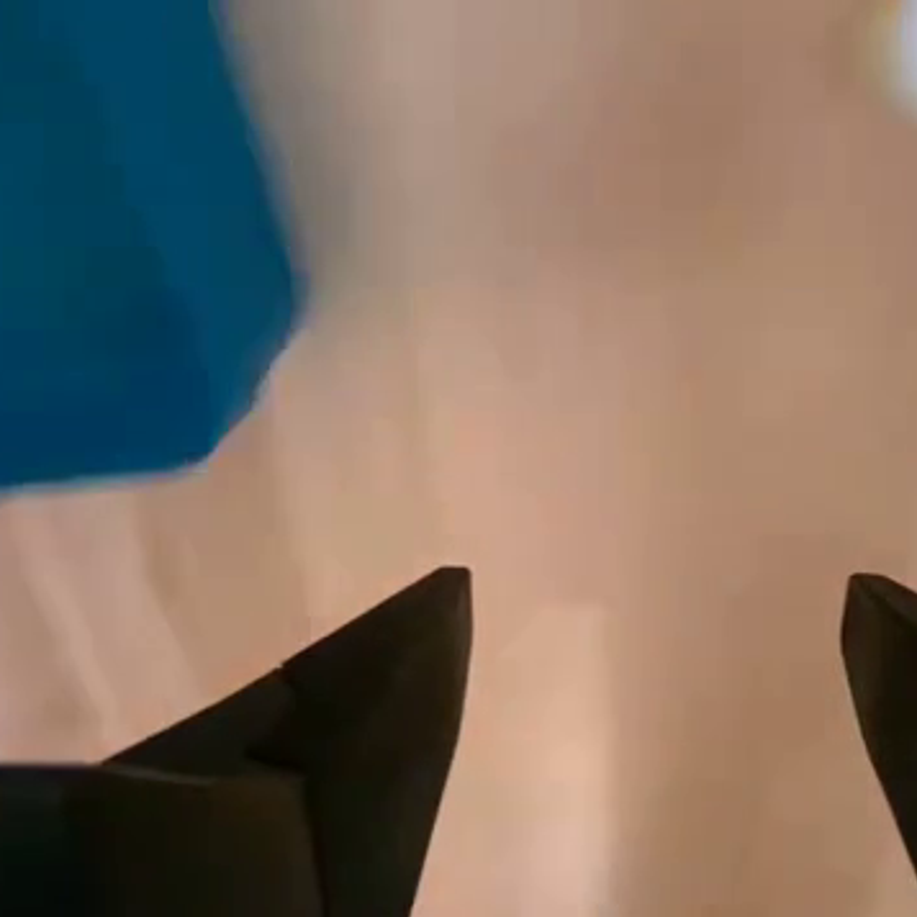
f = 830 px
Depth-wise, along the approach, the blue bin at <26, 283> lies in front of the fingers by 135mm.
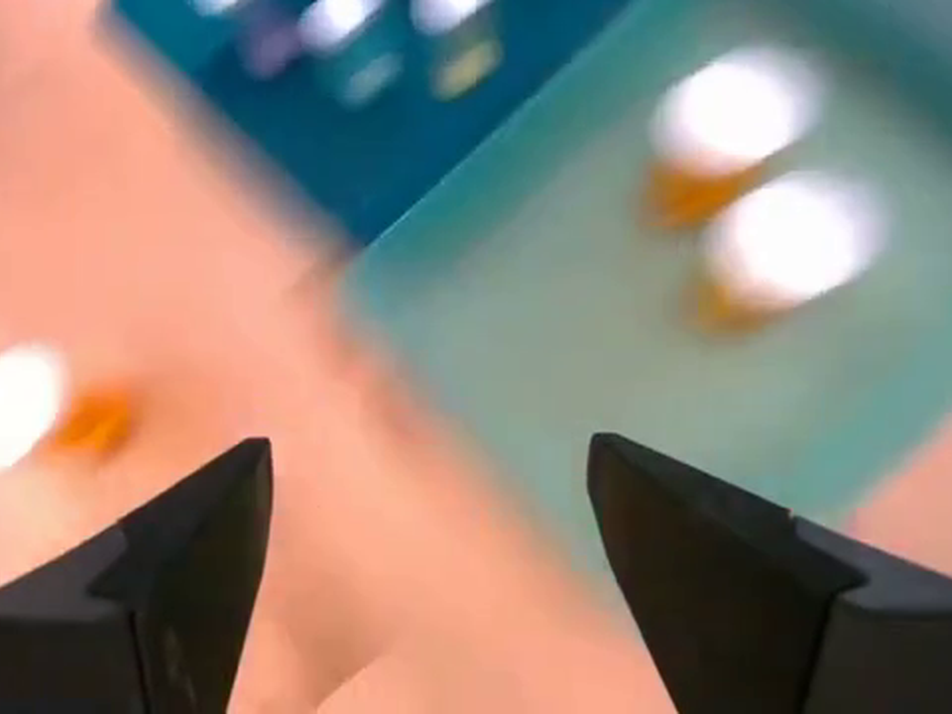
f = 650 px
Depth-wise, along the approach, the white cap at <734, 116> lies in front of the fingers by 167mm.
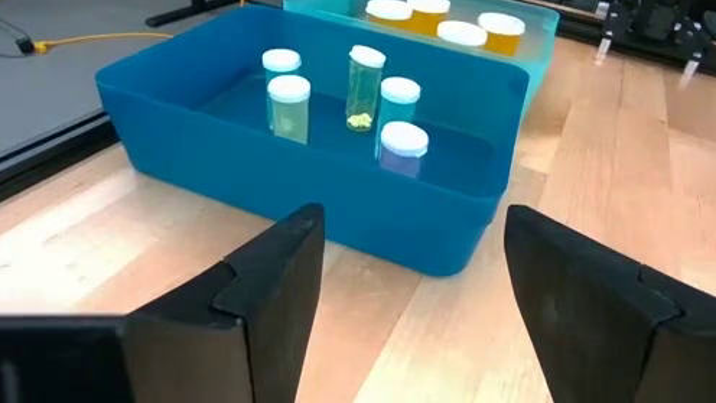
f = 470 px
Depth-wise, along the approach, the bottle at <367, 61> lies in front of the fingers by 256mm.
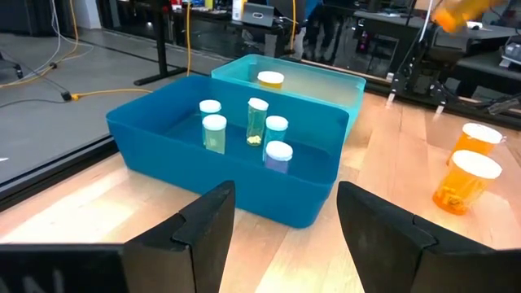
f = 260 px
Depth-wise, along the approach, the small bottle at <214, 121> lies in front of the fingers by 201mm.
